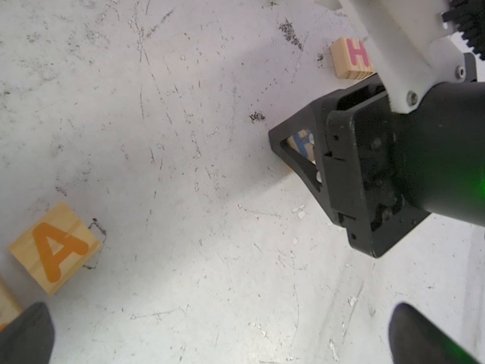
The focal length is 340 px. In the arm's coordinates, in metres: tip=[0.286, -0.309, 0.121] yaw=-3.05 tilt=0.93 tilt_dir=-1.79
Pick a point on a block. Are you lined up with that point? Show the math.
Block: at (55, 247)
Spot straight below the gripper: (153, 304)
Offset right in the picture ≈ -0.052 m
Offset up in the picture ≈ 0.026 m
Picture right, in the arm's axes = (cos(yaw), sin(yaw)) = (cos(-3.05), sin(-3.05)) = (-0.996, -0.091)
Picture up, in the arm's axes = (-sin(yaw), cos(yaw)) = (0.091, -0.996)
Move = offset right × picture right + offset up × picture up = -0.052 × (-0.996, -0.091) + 0.026 × (0.091, -0.996) = (0.054, -0.021) m
New position = tip + move = (0.286, -0.309) + (0.054, -0.021) = (0.340, -0.330) m
Distance to move = √(0.054² + (-0.021)²) = 0.058 m
Lined up (within 0.02 m)? 0.058 ≥ 0.02, so no
